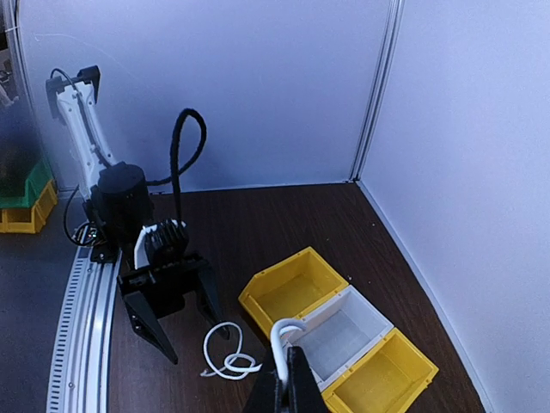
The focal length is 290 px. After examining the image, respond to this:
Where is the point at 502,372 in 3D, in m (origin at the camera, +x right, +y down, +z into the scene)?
(0.449, 0.337, 0.399)

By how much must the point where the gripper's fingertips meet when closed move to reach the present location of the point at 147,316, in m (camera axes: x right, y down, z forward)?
(-0.129, 0.053, 0.155)

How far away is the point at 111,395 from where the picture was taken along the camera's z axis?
379 mm

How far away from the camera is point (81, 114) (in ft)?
1.157

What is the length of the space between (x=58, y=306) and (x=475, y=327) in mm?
904

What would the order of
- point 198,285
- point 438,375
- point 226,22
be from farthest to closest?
point 226,22 > point 438,375 > point 198,285

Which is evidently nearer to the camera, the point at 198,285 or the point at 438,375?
the point at 198,285

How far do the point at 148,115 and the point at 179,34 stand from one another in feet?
0.760

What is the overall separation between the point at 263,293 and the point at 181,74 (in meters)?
0.560

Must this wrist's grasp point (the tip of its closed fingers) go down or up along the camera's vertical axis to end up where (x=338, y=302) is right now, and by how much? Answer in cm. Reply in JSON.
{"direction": "down", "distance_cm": 12.9}

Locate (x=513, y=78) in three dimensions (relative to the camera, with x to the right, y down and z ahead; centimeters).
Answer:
(42.4, -22.7, 37.5)

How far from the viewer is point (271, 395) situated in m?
0.063

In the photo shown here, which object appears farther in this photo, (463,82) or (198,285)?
(463,82)

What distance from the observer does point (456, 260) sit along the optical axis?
0.564 meters

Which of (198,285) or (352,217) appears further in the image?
(352,217)

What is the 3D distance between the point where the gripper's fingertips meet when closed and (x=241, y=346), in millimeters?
464

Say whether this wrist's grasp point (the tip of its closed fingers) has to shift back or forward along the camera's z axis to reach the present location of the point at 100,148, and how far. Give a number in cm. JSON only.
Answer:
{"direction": "forward", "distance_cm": 27.4}

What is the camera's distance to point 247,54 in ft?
2.194

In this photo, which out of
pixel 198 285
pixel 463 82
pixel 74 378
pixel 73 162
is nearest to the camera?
pixel 198 285

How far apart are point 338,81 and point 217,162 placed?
0.425m

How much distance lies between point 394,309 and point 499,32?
618 mm

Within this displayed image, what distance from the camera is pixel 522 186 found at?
15.47 inches

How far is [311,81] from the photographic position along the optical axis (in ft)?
2.479

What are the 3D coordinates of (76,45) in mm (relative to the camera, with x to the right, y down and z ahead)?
(-501, -394, 526)

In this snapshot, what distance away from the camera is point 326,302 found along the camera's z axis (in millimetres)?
506

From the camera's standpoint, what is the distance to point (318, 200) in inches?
33.64

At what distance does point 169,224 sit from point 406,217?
2.208 ft
